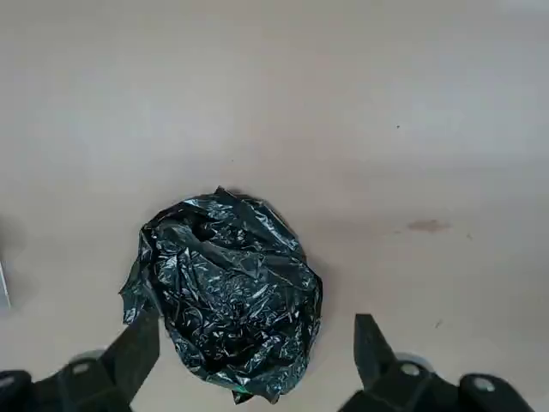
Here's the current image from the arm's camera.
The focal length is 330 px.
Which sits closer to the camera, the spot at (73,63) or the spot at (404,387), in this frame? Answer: The spot at (404,387)
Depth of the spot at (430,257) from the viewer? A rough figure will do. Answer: 0.63 m
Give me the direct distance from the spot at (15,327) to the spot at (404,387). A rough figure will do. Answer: 0.79 m
